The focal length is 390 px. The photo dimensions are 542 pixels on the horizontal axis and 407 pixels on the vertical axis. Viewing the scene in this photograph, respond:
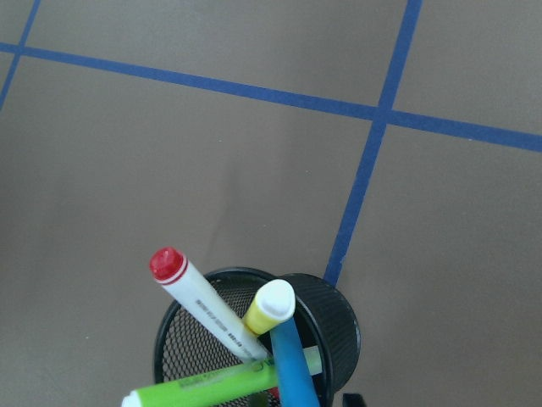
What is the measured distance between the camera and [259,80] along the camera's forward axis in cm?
31.1

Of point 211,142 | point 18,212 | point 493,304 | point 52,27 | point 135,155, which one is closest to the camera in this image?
point 493,304

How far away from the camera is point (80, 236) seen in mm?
354

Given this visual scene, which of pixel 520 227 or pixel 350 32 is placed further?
pixel 350 32

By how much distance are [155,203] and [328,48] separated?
0.609 feet

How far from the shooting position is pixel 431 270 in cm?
24.4

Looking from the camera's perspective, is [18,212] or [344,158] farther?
[18,212]

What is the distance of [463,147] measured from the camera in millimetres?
248

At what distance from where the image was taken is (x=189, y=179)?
0.32 meters

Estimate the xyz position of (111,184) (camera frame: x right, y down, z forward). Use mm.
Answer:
(-143, -16, 351)

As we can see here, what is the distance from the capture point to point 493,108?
0.804ft

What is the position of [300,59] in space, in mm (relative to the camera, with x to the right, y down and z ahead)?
(22, -109, 300)

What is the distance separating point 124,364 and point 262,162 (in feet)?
0.65

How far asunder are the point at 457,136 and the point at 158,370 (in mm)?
224

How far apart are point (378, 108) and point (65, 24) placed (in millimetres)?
342

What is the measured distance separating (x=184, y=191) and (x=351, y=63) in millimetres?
163

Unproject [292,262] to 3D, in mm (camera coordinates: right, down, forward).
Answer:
(15, 43, 277)

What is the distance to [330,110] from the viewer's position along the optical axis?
28.4cm

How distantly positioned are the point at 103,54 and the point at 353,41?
0.24 meters

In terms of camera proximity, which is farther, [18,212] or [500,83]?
[18,212]

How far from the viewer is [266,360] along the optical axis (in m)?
0.21

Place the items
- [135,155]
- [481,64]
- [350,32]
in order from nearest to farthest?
[481,64]
[350,32]
[135,155]

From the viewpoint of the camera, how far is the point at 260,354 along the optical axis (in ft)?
0.70
